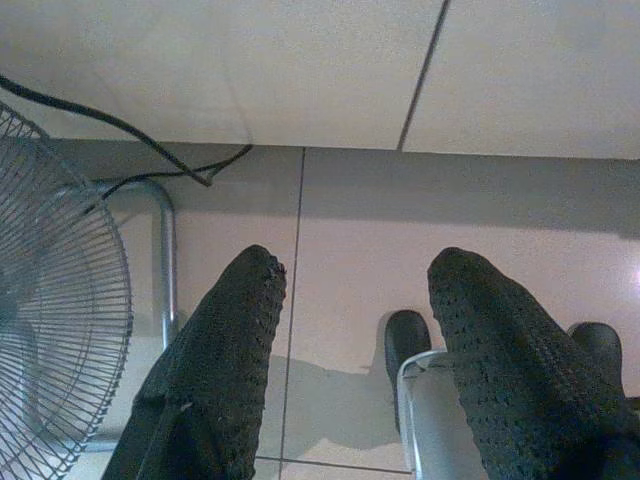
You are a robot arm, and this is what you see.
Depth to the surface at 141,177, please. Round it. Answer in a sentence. In camera coordinates, the surface at 141,177 has a depth of 66 cm.
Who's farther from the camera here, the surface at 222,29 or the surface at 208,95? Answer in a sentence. Seen from the camera, of the surface at 222,29 and the surface at 208,95 the further one is the surface at 208,95.
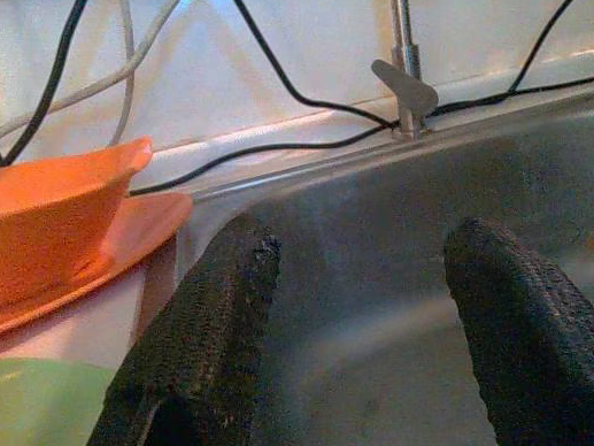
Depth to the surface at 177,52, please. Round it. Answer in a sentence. In camera coordinates, the surface at 177,52 has a depth of 42 cm.
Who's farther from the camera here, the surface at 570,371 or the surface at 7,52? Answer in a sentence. Seen from the camera, of the surface at 570,371 and the surface at 7,52 the further one is the surface at 7,52.
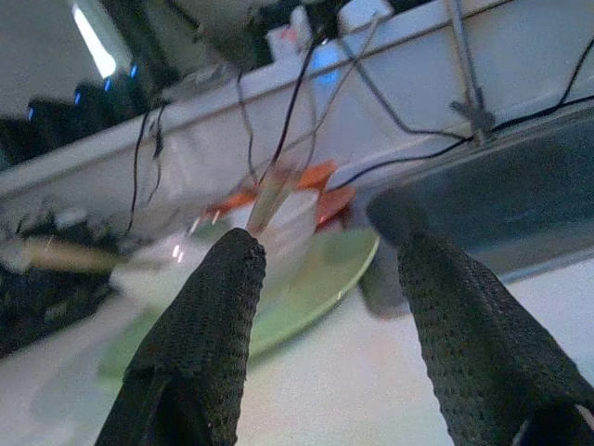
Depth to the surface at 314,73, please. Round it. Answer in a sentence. In camera coordinates, the surface at 314,73 has a depth of 61 cm.
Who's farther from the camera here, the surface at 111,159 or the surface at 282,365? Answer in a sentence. Seen from the camera, of the surface at 111,159 and the surface at 282,365 the further one is the surface at 111,159.
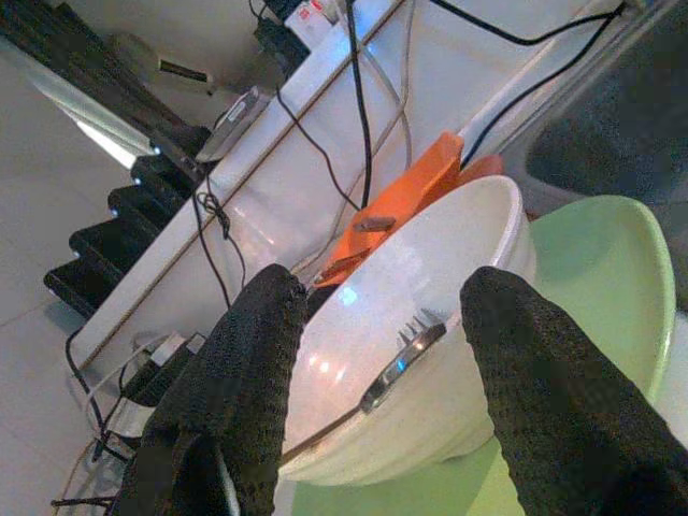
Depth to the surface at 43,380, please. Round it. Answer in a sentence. In camera coordinates, the surface at 43,380 has a depth of 65 cm.
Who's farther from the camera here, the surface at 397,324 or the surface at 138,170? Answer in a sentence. Seen from the camera, of the surface at 397,324 and the surface at 138,170 the further one is the surface at 138,170.
